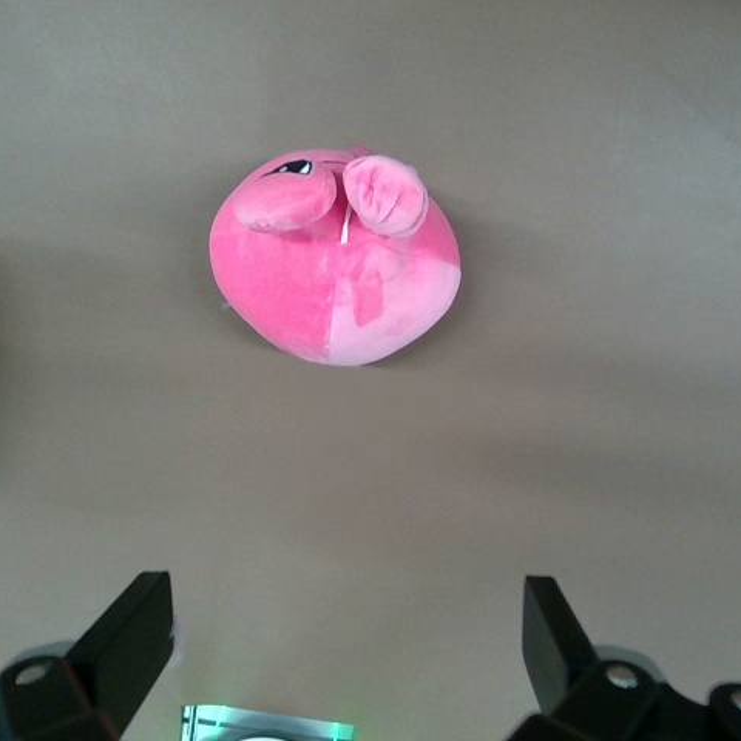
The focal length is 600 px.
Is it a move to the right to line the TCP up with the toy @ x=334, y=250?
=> No
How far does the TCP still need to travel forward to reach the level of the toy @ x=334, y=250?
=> ~22.6 cm
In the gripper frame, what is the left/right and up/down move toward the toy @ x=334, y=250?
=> Left by 2.5 cm, then up by 11.1 cm
